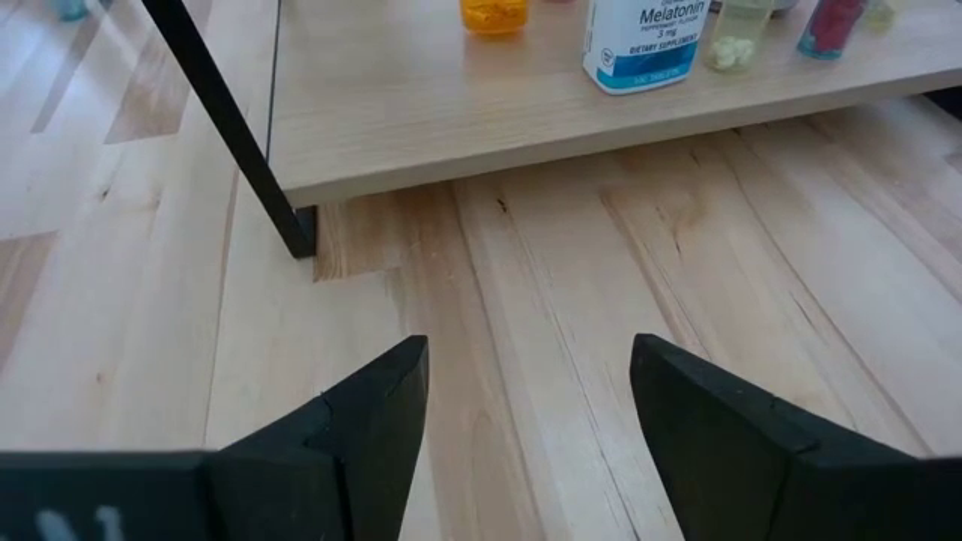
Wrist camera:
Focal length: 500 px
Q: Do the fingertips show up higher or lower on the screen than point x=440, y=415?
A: In the 2D image, the fingertips appear higher than point x=440, y=415.
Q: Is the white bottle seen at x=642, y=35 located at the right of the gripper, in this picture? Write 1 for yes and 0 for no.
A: 1
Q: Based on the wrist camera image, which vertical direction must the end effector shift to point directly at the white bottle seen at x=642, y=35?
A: Move up in the image.
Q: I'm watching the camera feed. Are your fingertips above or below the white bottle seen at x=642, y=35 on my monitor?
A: In the photo, the fingertips are below the white bottle seen at x=642, y=35.
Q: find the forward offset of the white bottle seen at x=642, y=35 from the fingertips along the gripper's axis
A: 5.7 inches more.
